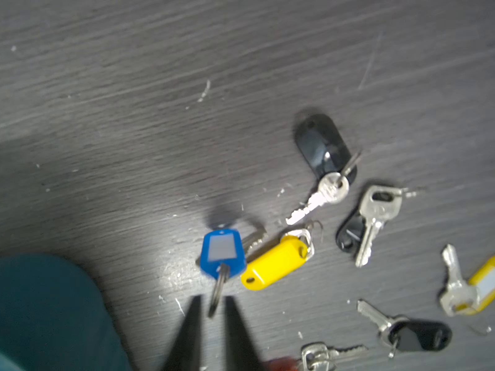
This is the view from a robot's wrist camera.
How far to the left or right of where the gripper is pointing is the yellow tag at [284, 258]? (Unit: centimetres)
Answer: right: 4.0
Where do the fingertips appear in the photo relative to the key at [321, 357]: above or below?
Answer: above
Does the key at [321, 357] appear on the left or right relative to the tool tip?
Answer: right
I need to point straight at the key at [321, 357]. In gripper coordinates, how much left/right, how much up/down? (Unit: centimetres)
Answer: right: 7.8, then down: 9.4
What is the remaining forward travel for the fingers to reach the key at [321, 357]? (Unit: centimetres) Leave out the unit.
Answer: 2.7
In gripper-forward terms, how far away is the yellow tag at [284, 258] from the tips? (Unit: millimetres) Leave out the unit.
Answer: 36
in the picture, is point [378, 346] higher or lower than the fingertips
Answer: lower
